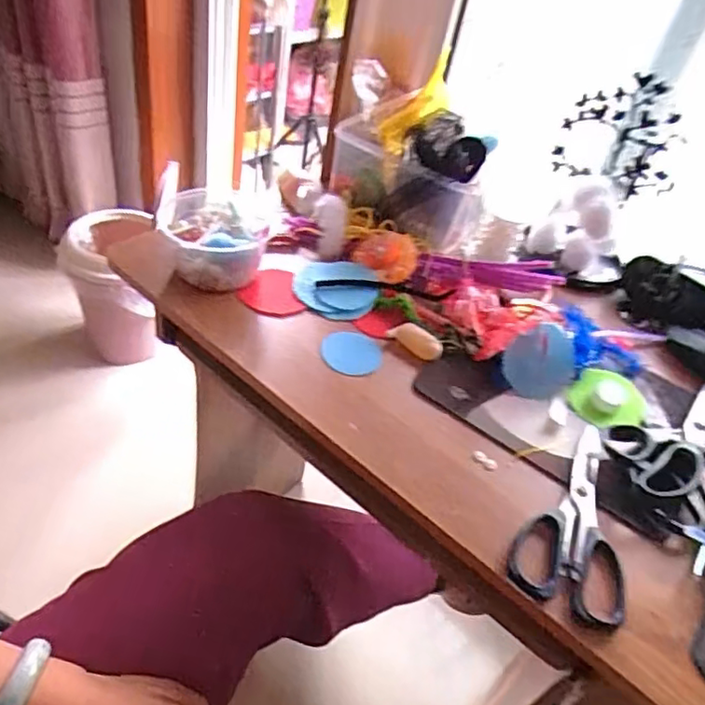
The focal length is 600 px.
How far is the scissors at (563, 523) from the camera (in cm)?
48.0
